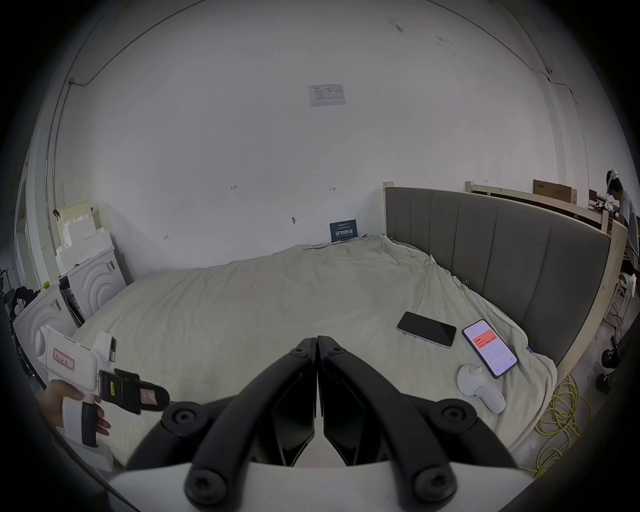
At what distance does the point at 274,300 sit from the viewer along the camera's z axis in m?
0.652

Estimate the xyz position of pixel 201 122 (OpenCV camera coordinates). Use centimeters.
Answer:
(-78.3, -88.0, 87.3)

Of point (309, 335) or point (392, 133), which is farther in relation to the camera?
point (392, 133)

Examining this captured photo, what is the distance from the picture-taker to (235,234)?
1.167 metres

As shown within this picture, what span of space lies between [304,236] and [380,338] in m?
0.901

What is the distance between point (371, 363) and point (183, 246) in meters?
1.391

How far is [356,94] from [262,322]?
137.4cm

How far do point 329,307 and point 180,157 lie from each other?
1320 mm

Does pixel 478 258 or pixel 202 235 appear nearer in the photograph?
pixel 478 258

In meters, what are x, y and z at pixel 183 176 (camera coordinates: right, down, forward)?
(-0.924, -0.537, 0.984)

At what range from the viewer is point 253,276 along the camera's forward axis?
88.0cm

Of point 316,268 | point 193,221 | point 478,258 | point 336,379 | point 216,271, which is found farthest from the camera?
point 193,221

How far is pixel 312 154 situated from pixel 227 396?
120.6 cm

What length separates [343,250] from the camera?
3.313 feet

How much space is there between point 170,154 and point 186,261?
787 mm

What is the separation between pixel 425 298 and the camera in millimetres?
504

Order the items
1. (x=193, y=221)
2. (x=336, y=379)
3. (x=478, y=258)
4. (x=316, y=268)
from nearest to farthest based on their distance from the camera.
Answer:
(x=336, y=379), (x=478, y=258), (x=316, y=268), (x=193, y=221)

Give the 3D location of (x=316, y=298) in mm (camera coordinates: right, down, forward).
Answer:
(-14, 140, 628)

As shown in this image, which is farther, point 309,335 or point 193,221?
point 193,221

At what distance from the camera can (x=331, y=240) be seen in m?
1.256

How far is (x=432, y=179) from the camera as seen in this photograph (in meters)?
1.163

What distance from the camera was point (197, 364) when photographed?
39.0cm

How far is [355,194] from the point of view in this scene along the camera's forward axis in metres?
1.164
